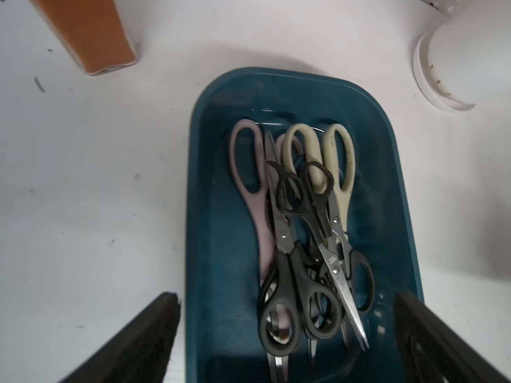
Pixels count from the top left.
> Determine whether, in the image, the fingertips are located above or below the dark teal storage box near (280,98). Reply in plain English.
In the image, the fingertips are below the dark teal storage box near (280,98).
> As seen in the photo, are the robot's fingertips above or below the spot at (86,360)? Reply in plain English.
In the photo, the robot's fingertips are above the spot at (86,360).
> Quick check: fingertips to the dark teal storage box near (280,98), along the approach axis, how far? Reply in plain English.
The fingertips would draw even with the dark teal storage box near (280,98) after a forward move of 5.7 inches.
